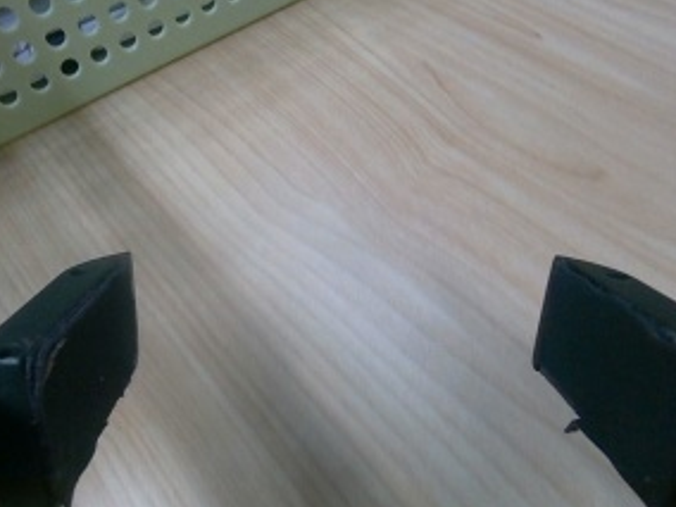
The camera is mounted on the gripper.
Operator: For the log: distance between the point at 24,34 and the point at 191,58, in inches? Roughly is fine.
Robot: Best guess: 3 in.
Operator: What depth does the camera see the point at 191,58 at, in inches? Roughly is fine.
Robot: Maybe 10 in.
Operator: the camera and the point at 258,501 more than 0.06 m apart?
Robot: yes
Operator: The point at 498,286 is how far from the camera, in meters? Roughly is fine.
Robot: Somewhere near 0.19 m.
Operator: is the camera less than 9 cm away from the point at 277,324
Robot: no
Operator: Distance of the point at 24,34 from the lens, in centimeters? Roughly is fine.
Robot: About 20 cm.
